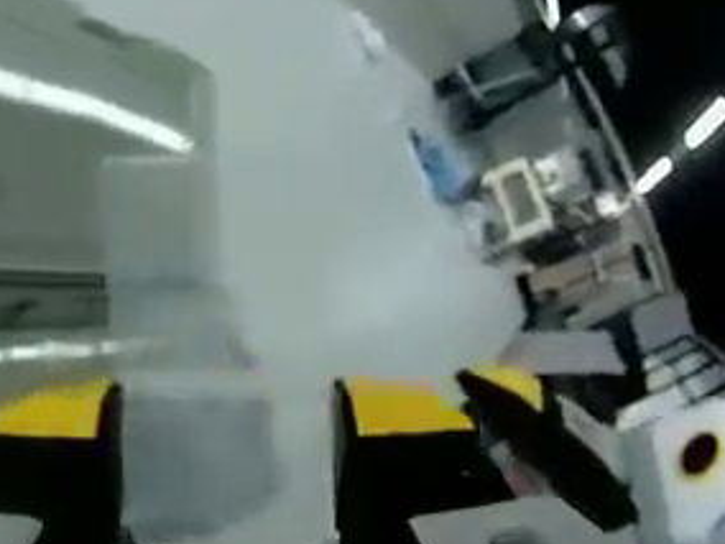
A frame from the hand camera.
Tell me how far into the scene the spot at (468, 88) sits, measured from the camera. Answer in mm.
1936 mm.
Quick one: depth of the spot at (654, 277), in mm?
5265 mm.
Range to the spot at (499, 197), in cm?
134.9 cm.
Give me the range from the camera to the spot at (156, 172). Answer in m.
0.252 m.
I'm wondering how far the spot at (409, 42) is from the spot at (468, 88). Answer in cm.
61.0 cm.
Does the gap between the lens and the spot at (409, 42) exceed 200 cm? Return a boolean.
False
